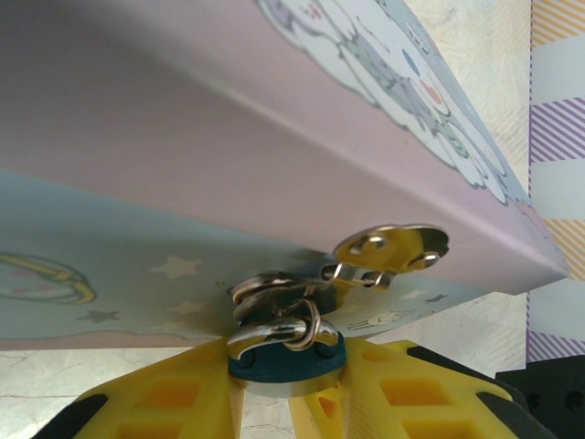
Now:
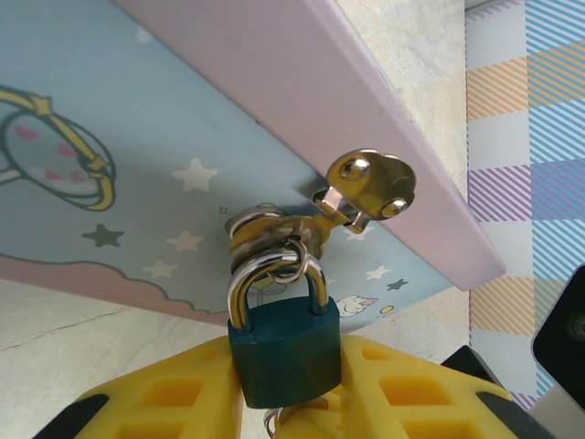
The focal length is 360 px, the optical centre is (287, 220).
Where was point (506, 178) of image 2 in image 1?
[578, 111]
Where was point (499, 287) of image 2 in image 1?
[564, 232]
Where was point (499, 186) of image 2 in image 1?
[568, 120]
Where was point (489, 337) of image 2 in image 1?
[551, 284]
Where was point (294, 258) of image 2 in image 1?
moved
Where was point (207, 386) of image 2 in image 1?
on the gripper
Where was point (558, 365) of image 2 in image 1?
out of view
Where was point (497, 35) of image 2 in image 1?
out of view
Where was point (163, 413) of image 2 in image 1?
on the gripper
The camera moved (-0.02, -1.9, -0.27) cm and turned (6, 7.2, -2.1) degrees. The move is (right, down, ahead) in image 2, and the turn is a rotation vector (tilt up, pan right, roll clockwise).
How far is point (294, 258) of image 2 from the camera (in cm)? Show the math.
Same point in image 1: it moved, so can't triangulate
Depth by eye ~ 7.3 cm
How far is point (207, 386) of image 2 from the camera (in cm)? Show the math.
Same point in image 1: it moves with the camera, so can't triangulate
Depth by eye ~ 6.6 cm
